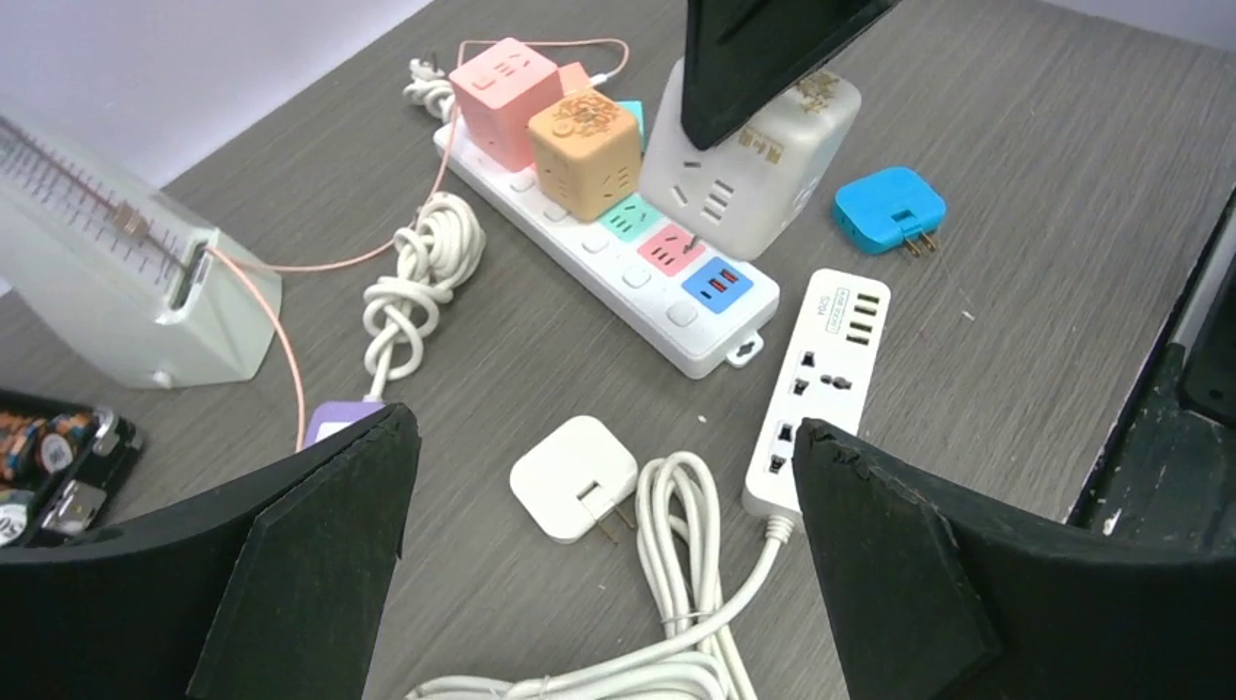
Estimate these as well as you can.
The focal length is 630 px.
Q1. In a left-right mirrored copy of the photo, which side of the short white power strip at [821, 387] is the white plug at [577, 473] on, right or left?
A1. Right

Q2. If the short white power strip were shoved straight toward the white plug, which way would it slide in the camera's view, right or left?
A2. Left

Q3. In top-left-origin pixel coordinates, is the y of the white plug minus the y of the white adapter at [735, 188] negative or positive?
A3. Positive

Q4. With image rows numbered from the top starting at zero, is the row number of the short white power strip larger than that of the white adapter?
A4. Yes

